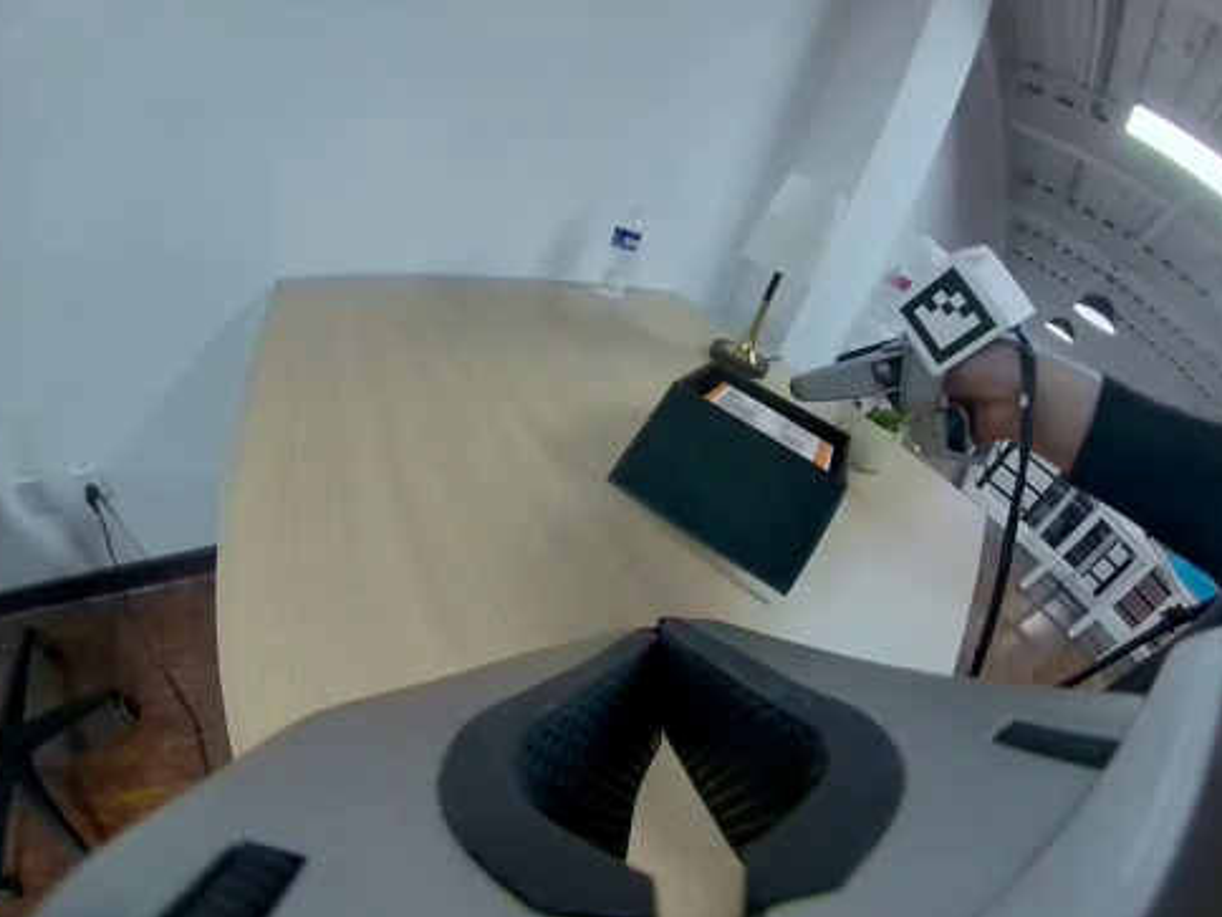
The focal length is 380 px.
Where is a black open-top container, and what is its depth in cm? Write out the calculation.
Pixel: (708, 471)
Edges: (652, 411), (827, 522)
Size in pixels = √((827 − 652)² + (522 − 411)²) = 207 px
True size ≈ 19.7 cm
Depth = focal length × true size / size in pixels = 380 × 19.7 / 207 = 36.2 cm
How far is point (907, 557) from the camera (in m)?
0.426
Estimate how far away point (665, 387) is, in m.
0.549
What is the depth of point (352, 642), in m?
0.174
